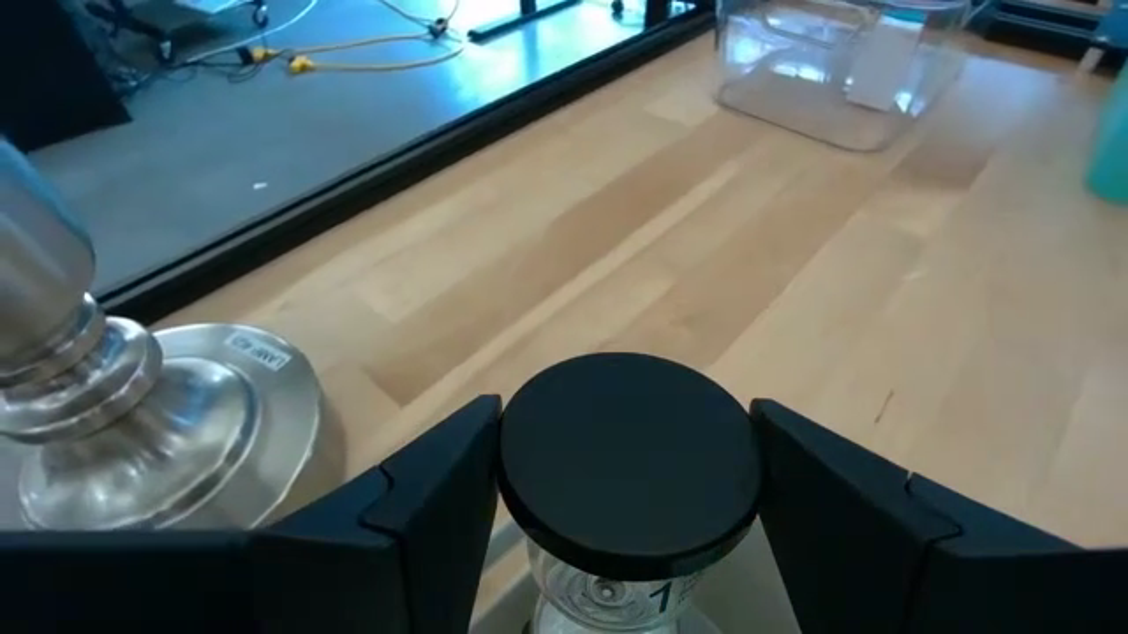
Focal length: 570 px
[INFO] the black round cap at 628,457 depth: 3.7 inches
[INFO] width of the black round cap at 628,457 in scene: 1.7 inches
